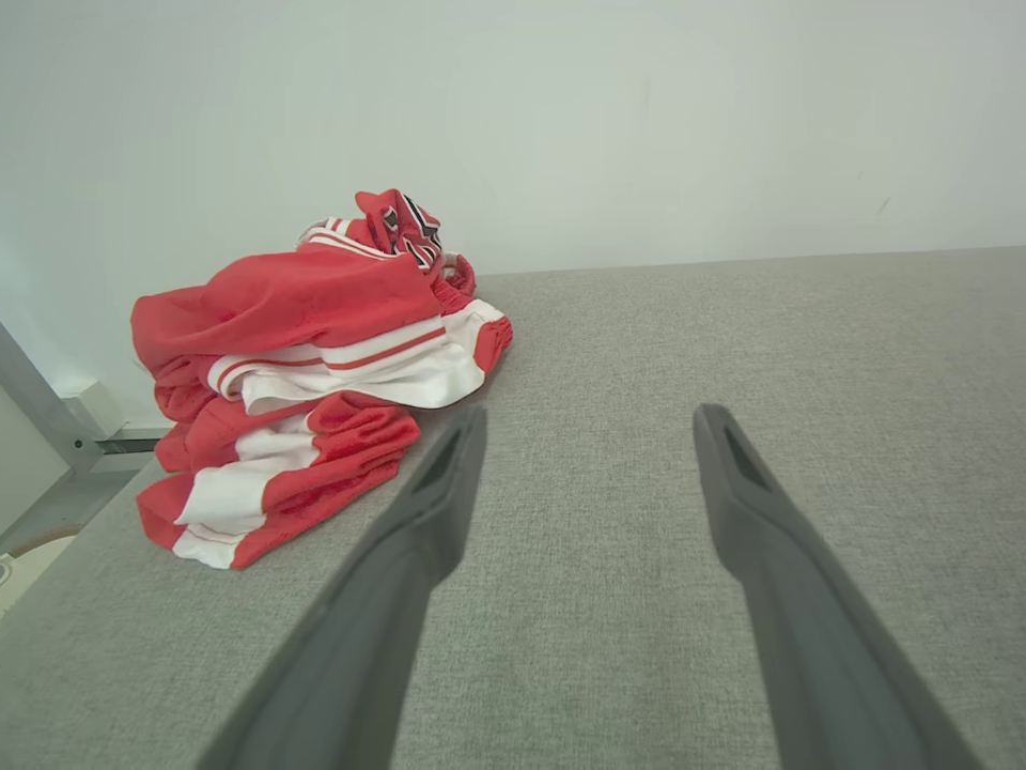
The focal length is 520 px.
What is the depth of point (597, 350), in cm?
34.1
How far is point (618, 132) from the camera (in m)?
0.567
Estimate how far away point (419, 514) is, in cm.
8.2
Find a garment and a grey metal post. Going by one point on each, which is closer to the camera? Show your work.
Garment: at (315, 353), depth ≈ 26.0 cm
Grey metal post: at (6, 365), depth ≈ 68.6 cm
Compare the depths: 26.0 < 68.6
Answer: garment
